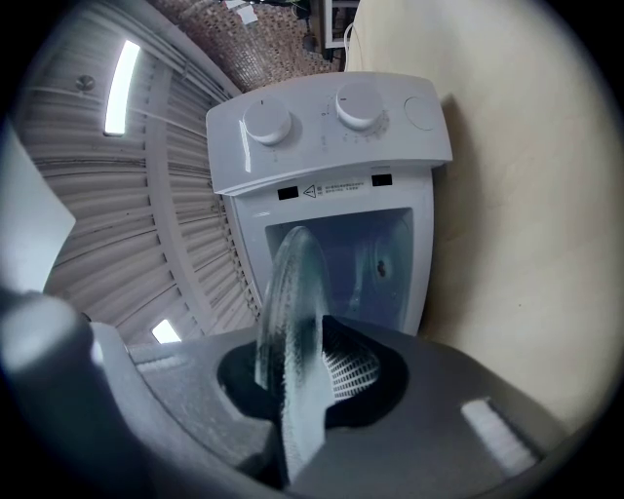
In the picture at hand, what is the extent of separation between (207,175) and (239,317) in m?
2.723

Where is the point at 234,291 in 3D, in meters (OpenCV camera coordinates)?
(-1.597, 0.886, 2.578)

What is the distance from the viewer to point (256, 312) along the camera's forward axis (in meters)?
3.193

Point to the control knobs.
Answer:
(358, 104)

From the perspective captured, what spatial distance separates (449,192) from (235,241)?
10.611ft

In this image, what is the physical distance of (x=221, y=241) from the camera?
2437mm

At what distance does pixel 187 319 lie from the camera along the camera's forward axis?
1472mm

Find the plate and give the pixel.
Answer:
(290, 313)

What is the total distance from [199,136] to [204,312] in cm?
287.2

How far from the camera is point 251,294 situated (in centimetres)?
310.4

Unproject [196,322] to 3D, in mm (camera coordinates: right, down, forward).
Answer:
(-1686, 1064, 1590)

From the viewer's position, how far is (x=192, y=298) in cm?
146.4

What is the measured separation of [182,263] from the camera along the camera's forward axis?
134.4 centimetres

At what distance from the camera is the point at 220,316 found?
2.089 m

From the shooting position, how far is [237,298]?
262.3 centimetres
